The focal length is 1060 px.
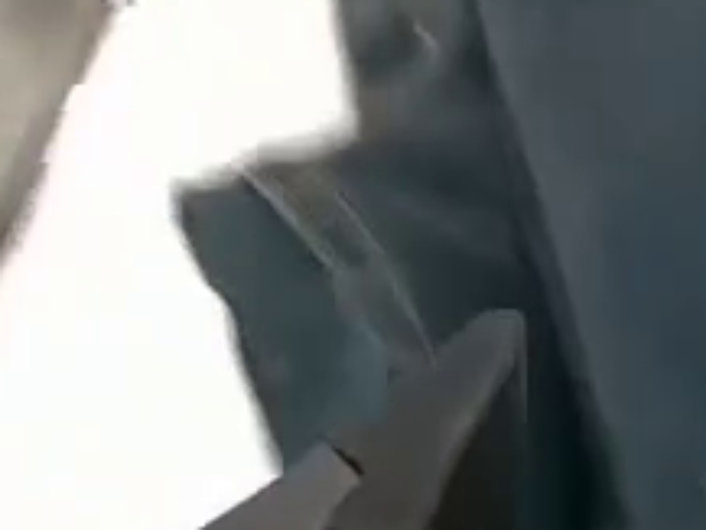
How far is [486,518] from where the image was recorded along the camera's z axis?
0.272ft

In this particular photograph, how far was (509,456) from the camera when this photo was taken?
0.09 m

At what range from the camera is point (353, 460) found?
2.92 inches

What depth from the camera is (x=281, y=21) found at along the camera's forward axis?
0.44 meters
